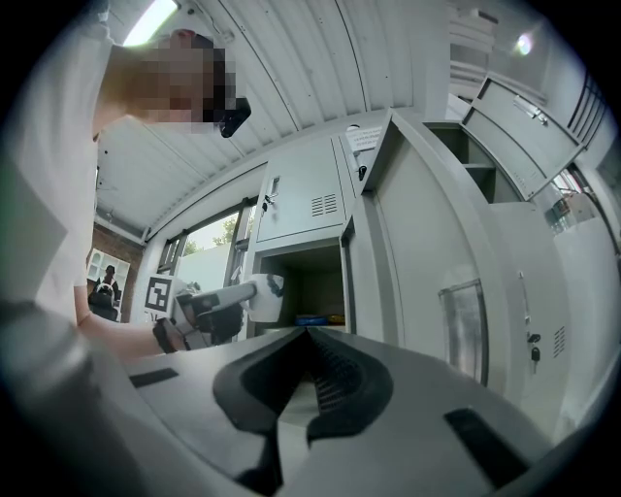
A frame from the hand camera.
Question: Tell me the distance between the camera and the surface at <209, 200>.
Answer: It's 66.8 inches away.

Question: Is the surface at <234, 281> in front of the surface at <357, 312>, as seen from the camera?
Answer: nope

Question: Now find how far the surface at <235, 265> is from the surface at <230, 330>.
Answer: Just about 51.2 inches.

